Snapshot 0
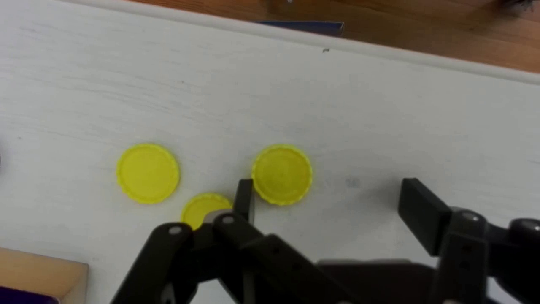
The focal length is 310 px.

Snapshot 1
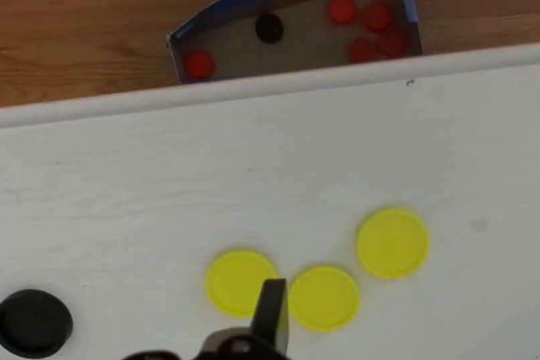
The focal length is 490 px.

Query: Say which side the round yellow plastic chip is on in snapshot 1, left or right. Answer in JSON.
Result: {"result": "right"}
